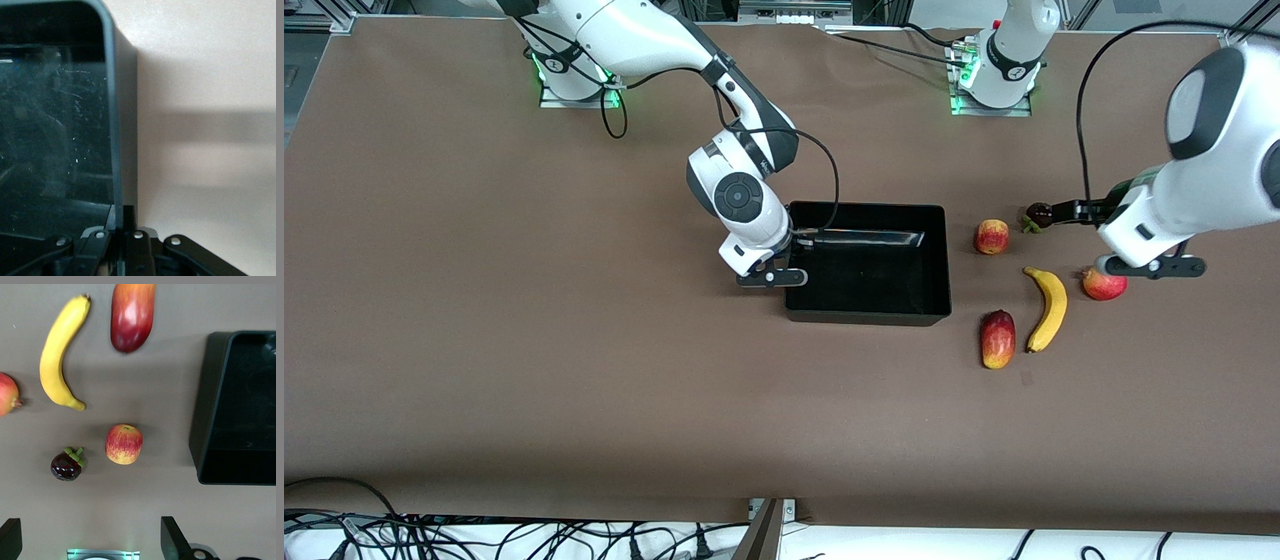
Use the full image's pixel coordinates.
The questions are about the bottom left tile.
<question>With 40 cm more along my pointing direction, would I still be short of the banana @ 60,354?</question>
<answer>No</answer>
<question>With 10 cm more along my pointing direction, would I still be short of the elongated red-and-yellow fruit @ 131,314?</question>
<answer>Yes</answer>
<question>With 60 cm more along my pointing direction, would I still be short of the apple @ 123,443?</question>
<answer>No</answer>
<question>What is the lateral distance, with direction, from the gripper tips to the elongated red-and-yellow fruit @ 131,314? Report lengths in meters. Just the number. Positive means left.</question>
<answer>-0.044</answer>
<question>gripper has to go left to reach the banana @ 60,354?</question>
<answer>Yes</answer>
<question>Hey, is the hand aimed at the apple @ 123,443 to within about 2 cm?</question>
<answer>No</answer>
